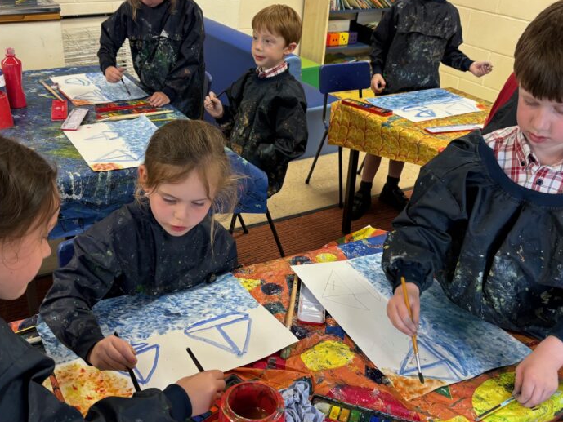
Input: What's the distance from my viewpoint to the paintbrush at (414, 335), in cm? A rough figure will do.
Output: 125 centimetres
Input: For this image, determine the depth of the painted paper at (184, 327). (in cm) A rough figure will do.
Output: 130 centimetres
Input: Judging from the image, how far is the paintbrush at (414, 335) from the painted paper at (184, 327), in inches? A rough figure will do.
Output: 14 inches
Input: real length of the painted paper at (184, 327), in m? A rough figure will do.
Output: 0.39 metres
